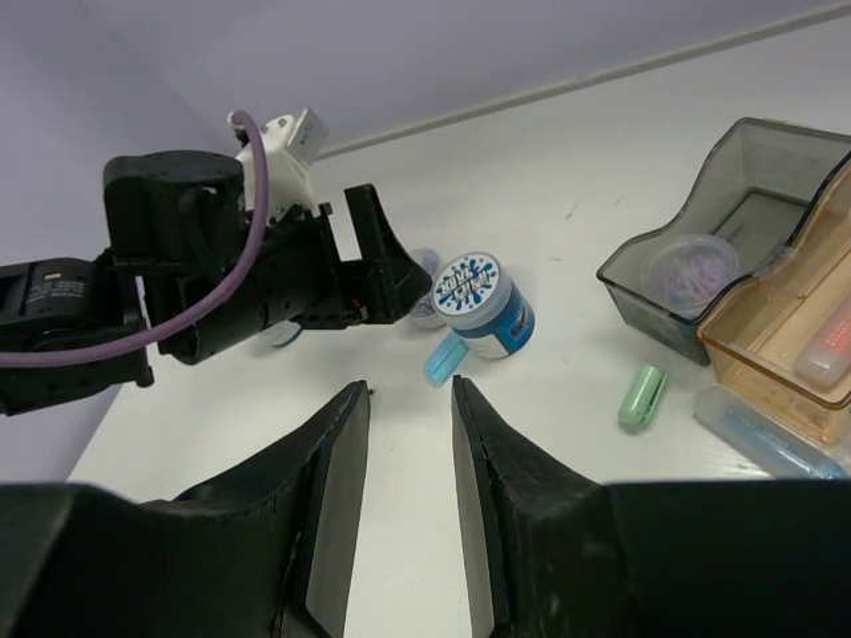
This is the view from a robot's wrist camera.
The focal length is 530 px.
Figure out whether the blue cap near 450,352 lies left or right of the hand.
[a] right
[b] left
[a]
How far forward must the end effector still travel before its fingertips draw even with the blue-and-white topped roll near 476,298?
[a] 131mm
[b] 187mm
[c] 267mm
[b]
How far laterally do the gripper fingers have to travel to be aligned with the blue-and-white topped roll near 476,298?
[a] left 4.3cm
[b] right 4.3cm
[b]
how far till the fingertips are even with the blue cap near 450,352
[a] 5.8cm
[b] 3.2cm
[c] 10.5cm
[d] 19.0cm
[d]
